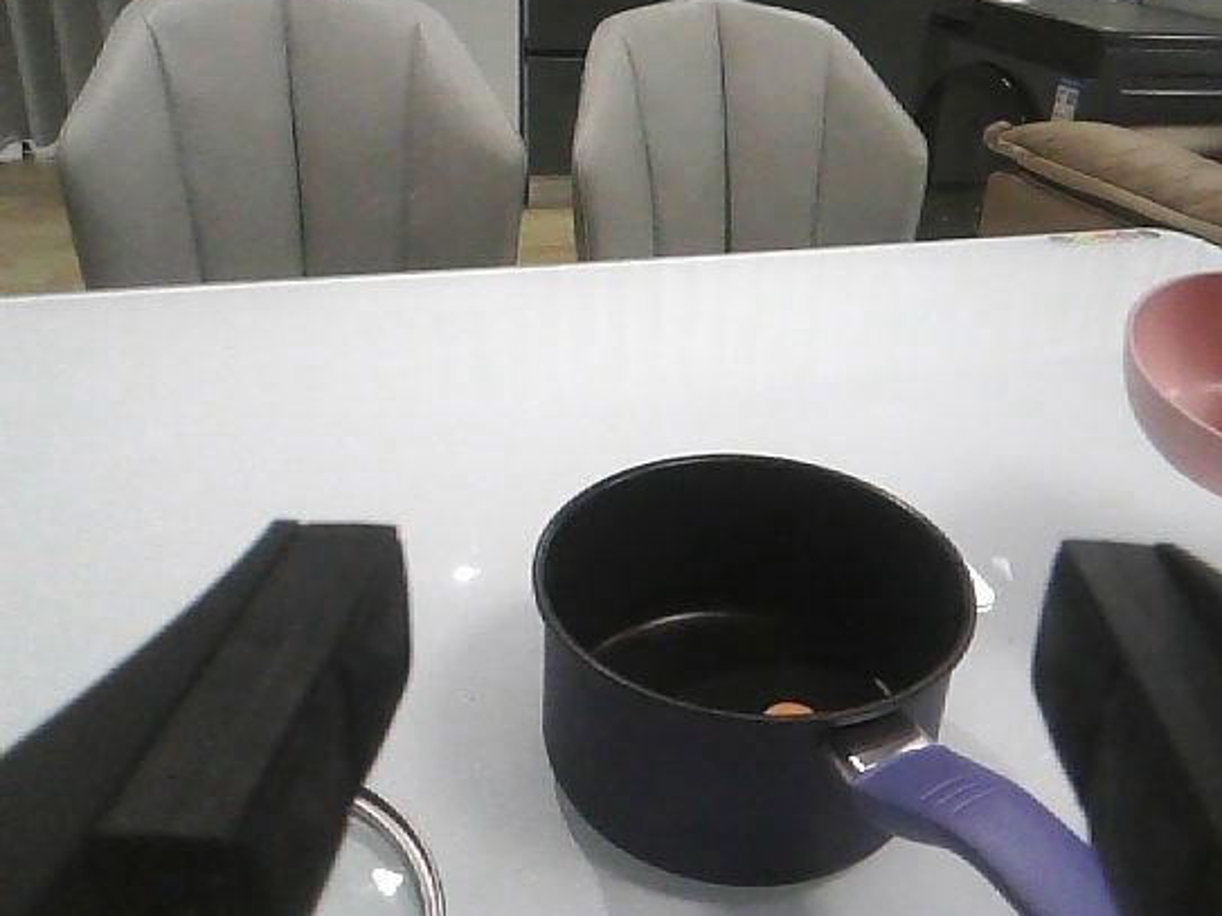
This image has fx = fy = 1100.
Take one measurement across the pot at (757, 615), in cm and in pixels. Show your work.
Actual span ≈ 15.7 cm
Edges: (807, 879), (873, 486)
Span in pixels = √((873 - 807)² + (879 - 486)²) = 399 px
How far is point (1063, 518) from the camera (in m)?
0.641
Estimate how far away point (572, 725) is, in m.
0.399
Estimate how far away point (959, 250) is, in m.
1.073
